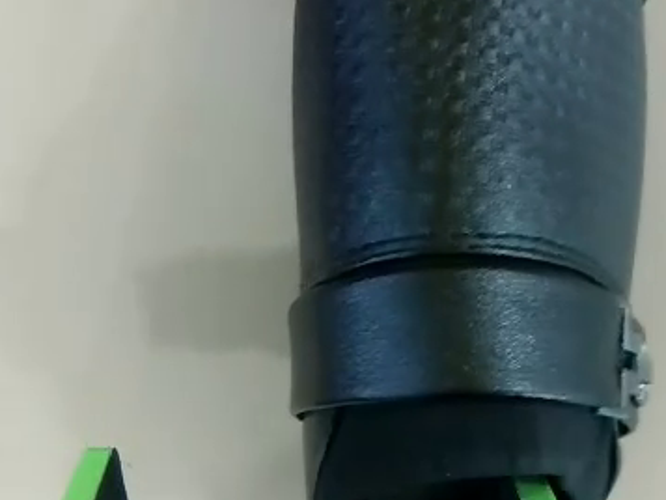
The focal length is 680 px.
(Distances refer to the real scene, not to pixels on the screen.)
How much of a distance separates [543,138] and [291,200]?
0.088 metres

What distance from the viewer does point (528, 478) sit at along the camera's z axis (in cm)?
10.8

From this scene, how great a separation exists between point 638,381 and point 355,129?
70mm

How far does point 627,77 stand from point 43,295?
0.584 feet

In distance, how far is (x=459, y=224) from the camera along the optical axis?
0.365 feet

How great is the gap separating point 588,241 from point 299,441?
0.139m

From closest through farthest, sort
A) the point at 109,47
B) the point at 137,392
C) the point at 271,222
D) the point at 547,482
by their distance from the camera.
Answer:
1. the point at 547,482
2. the point at 109,47
3. the point at 271,222
4. the point at 137,392

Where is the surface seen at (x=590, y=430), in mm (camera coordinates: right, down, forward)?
(45, 31, 110)

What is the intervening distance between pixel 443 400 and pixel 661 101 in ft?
0.404

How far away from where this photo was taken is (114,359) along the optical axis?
0.213 meters

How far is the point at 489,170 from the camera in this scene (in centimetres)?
11.2

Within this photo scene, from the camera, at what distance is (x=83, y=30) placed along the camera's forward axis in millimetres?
170

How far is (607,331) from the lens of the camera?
0.116 metres

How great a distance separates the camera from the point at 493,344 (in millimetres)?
107

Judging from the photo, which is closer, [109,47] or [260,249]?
[109,47]

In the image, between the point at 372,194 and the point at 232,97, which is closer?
the point at 372,194

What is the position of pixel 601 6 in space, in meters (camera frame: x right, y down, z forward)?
(0.056, -0.050, 0.127)

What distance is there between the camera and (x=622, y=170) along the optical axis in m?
0.128

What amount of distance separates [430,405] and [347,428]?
1.5 centimetres

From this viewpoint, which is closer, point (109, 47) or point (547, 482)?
point (547, 482)

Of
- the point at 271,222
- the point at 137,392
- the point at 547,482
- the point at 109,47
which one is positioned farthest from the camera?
the point at 137,392

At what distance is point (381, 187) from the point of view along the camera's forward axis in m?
0.117

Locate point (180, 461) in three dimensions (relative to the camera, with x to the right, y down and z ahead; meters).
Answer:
(-0.054, 0.076, 0.230)
